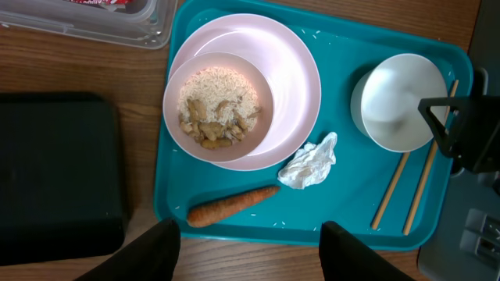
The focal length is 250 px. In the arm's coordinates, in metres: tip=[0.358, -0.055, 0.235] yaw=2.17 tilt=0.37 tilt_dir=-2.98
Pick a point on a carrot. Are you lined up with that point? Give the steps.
Carrot: pixel (208, 213)
Where the gripper would land: (221, 146)
Gap right in the image ≈ -0.017 m
Gap up in the image ≈ -0.087 m
Image right, in the arm's axes = (cos(yaw), sin(yaw)) = (cos(2.17), sin(2.17)) = (-0.564, 0.826)
Image up, in the arm's axes = (-sin(yaw), cos(yaw)) = (-0.826, -0.564)
Move = gap right * image right + gap up * image up = -0.017 * (-0.564, 0.826) + (-0.087) * (-0.826, -0.564) = (0.081, 0.035) m
Target = tip + move = (0.358, -0.055) + (0.081, 0.035) = (0.439, -0.020) m
Length of the move = sqrt(0.081^2 + 0.035^2) = 0.088 m
Lined up (within 0.02 m)? 0.088 >= 0.02, so no
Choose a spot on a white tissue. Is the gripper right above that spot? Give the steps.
White tissue: pixel (306, 171)
Where the gripper would land: (221, 146)
Gap right in the image ≈ 0.109 m
Gap up in the image ≈ -0.035 m
Image right, in the arm's axes = (cos(yaw), sin(yaw)) = (cos(2.17), sin(2.17)) = (-0.564, 0.826)
Image up, in the arm's axes = (-sin(yaw), cos(yaw)) = (-0.826, -0.564)
Move = gap right * image right + gap up * image up = 0.109 * (-0.564, 0.826) + (-0.035) * (-0.826, -0.564) = (-0.033, 0.110) m
Target = tip + move = (0.358, -0.055) + (-0.033, 0.110) = (0.325, 0.055) m
Length of the move = sqrt((-0.033)^2 + 0.110^2) = 0.115 m
Lined up (within 0.02 m)? 0.115 >= 0.02, so no
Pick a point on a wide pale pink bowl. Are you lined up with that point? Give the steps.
Wide pale pink bowl: pixel (216, 58)
Where the gripper would land: (221, 146)
Gap right in the image ≈ -0.007 m
Gap up in the image ≈ 0.100 m
Image right, in the arm's axes = (cos(yaw), sin(yaw)) = (cos(2.17), sin(2.17)) = (-0.564, 0.826)
Image up, in the arm's axes = (-sin(yaw), cos(yaw)) = (-0.826, -0.564)
Move = gap right * image right + gap up * image up = -0.007 * (-0.564, 0.826) + 0.100 * (-0.826, -0.564) = (-0.079, -0.062) m
Target = tip + move = (0.358, -0.055) + (-0.079, -0.062) = (0.279, -0.117) m
Length of the move = sqrt((-0.079)^2 + (-0.062)^2) = 0.100 m
Lined up (within 0.02 m)? 0.100 >= 0.02, so no
